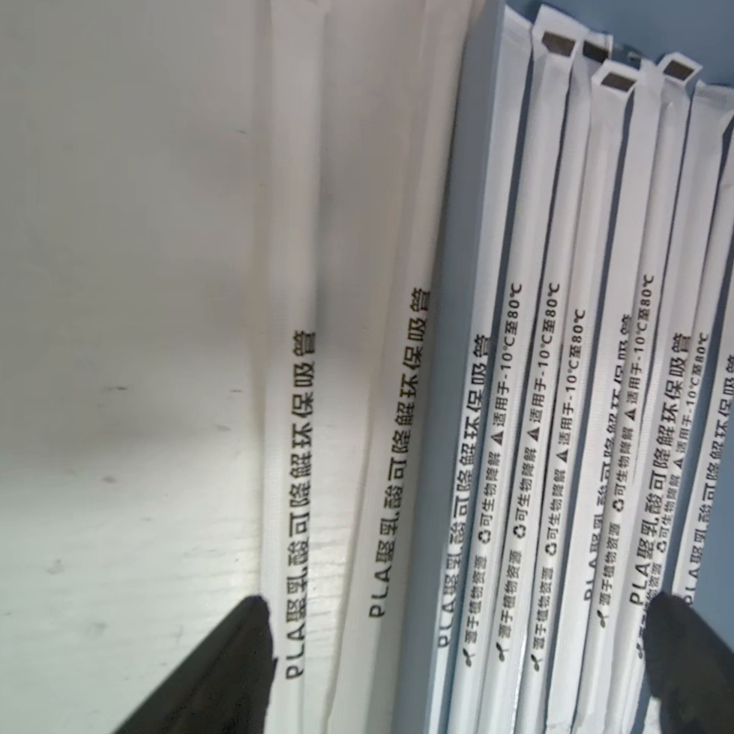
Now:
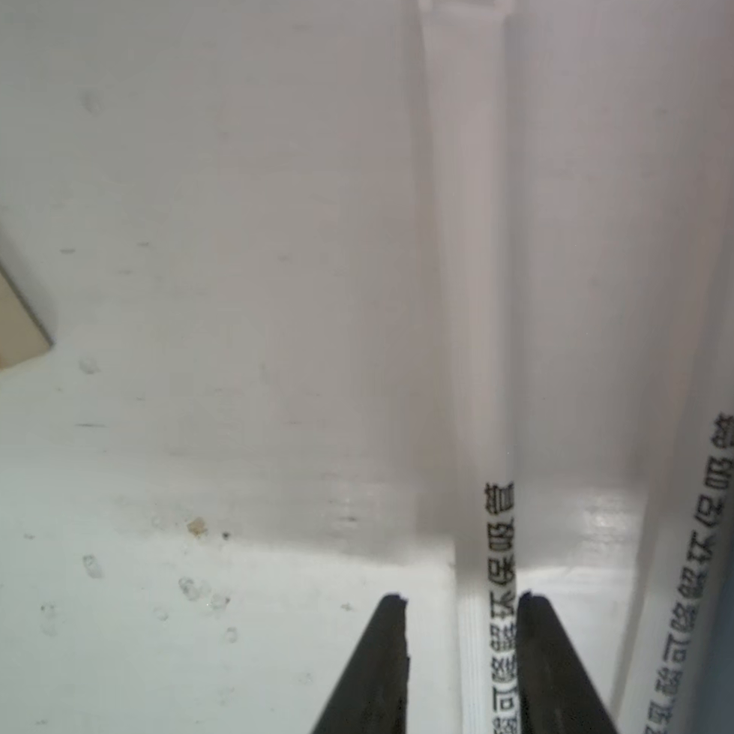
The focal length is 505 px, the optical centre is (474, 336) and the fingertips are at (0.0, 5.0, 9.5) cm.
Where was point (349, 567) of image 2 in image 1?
[112, 439]
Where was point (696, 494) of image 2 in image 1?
[403, 346]
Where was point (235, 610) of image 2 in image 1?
out of view
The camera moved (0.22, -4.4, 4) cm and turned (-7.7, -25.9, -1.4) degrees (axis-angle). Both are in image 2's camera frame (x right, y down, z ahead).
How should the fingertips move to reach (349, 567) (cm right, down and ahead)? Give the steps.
Same point in image 1: (112, 439)
Lens distortion: small
Corrected for the turn = (112, 439) rotated by (7.7, 25.9, 1.4) degrees = (389, 352)
Parallax in y = 352 - 567 = -215 px
Pixels from centre = 352 - 336 = 16 px
Depth = (focal length * move down - pixels from centre * move ahead) / parallax = (505 * (-4.4) - 16 * 4) / (-215) = (-2222 - 64) / (-215) = -2286 / (-215) = 10.6 cm
Right of the camera: about -2.6 cm
Down from the camera: about 4.5 cm
Offset = (right, down, depth) - fingertips = (-2.6, 4.5, 10.6) - (0.0, 5.0, 9.5) = (-2.6, -0.5, 1.1) cm
Between the fingers? maybe
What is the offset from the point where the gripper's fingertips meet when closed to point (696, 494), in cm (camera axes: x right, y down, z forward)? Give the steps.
Same point in image 1: (403, 346)
Lens distortion: small
Corrected for the turn = (403, 346) rotated by (7.7, 25.9, 1.4) degrees = (638, 277)
Parallax in y = 277 - 494 = -217 px
Pixels from centre = 277 - 336 = -59 px
Depth = (focal length * move down - pixels from centre * move ahead) / parallax = (505 * (-4.4) - (-59) * 4) / (-217) = (-2222 - (-236)) / (-217) = -1986 / (-217) = 9.2 cm
Right of the camera: about 4.0 cm
Down from the camera: about 2.7 cm
Offset = (right, down, depth) - fingertips = (4.0, 2.7, 9.2) - (0.0, 5.0, 9.5) = (4.0, -2.3, -0.3) cm
Between the fingers? no
